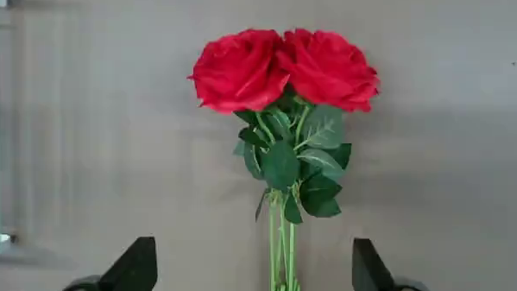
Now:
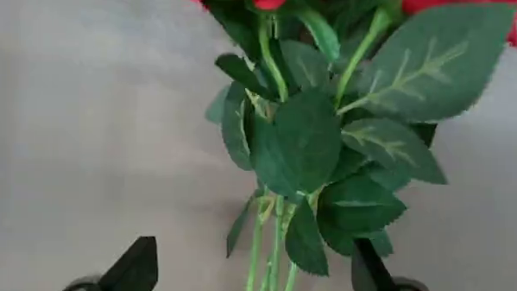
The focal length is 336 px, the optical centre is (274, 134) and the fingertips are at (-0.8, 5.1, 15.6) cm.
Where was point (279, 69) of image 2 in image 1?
[268, 128]
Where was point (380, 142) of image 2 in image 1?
[318, 158]
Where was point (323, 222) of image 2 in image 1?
[303, 200]
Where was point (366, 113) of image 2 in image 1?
[308, 146]
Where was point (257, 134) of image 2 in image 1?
[263, 161]
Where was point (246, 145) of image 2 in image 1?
[258, 167]
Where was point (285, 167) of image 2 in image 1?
[279, 176]
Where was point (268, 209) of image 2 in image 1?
[275, 199]
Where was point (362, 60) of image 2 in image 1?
[303, 124]
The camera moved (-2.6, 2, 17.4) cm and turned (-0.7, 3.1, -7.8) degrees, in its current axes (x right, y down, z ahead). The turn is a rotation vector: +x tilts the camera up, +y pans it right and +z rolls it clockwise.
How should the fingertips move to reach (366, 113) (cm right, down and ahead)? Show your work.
Match in image 1: (308, 146)
Lens distortion: small
With the camera's turn undone = (308, 146) rotated by (0.7, -3.1, 7.8) degrees = (288, 145)
Shift in x = 288 - 366 = -78 px
Pixels from centre = 288 - 274 = 14 px
Depth = (focal length · move right - pixels from centre · move ahead) / shift = (336 · (-2.6) - 14 · 17.4) / (-78) = (-873.6 - 243.6) / (-78) = -1117.2 / (-78) = 14.3 cm
Right of the camera = (x - centre x) · depth / focal length = (366 - 274) · 14.3 / 336 = 3.9 cm
Down from the camera = (y - centre y) · depth / focal length = (113 - 134) · 14.3 / 336 = -0.9 cm
From the fingertips = (right, down, depth) - fingertips = (3.9, -0.9, 14.3) - (-0.8, 5.1, 15.6) = (4.7, -6.0, -1.3) cm
Is that point where the fingertips would close? no
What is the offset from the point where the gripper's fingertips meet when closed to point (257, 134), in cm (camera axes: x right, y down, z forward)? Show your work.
Match in image 1: (263, 161)
Lens distortion: small
With the camera's turn undone = (263, 161) rotated by (0.7, -3.1, 7.8) degrees = (242, 154)
Shift in y = 154 - 134 = 20 px
Pixels from centre = 154 - 134 = 20 px
Depth = (focal length · move down - pixels from centre · move ahead) / shift = (336 · 2 - 20 · 17.4) / 20 = (672 - 348) / 20 = 324 / 20 = 16.2 cm
Right of the camera = (x - centre x) · depth / focal length = (257 - 274) · 16.2 / 336 = -0.8 cm
Down from the camera = (y - centre y) · depth / focal length = (134 - 134) · 16.2 / 336 = 0.0 cm
From the fingertips = (right, down, depth) - fingertips = (-0.8, 0.0, 16.2) - (-0.8, 5.1, 15.6) = (0.0, -5.1, 0.6) cm
Is that point where the fingertips would close? no
